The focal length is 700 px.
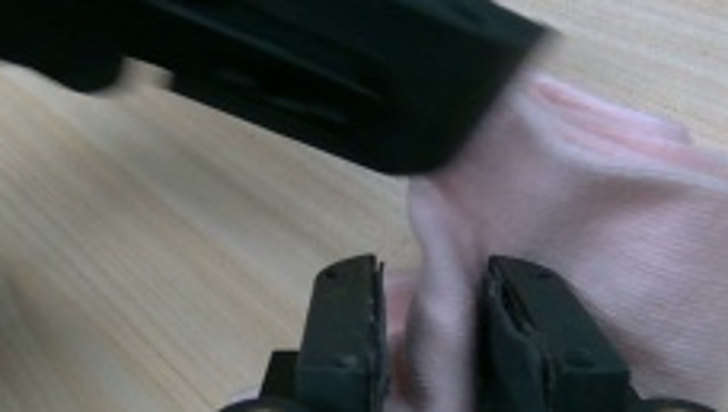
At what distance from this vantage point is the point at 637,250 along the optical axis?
0.271ft

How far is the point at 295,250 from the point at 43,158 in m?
0.091

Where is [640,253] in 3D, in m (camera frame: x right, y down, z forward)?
(0.033, 0.006, 0.083)

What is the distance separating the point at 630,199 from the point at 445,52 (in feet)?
0.094

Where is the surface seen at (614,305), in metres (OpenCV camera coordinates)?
(0.031, 0.012, 0.084)

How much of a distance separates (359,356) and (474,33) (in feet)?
0.115

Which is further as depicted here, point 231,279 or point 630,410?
point 231,279

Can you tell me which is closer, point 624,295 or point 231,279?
point 624,295

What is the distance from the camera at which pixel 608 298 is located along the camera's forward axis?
8.4 centimetres

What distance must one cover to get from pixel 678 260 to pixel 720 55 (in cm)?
8.3

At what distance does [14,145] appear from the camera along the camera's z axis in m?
0.208

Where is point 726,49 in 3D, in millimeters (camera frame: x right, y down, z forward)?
(75, -32, 146)

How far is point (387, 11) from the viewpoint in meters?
0.072

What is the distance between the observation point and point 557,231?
0.086m

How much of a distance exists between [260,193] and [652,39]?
0.094 m

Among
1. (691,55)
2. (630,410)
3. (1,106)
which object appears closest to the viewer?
(630,410)

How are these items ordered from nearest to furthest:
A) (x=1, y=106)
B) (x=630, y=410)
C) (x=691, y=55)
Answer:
(x=630, y=410) → (x=691, y=55) → (x=1, y=106)

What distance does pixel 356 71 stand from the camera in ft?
0.255

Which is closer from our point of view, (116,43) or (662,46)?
(116,43)

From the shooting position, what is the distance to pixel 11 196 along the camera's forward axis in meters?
0.198

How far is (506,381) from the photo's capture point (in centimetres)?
7.9

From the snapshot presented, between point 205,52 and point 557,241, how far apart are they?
1.86 inches

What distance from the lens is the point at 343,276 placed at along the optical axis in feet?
0.301
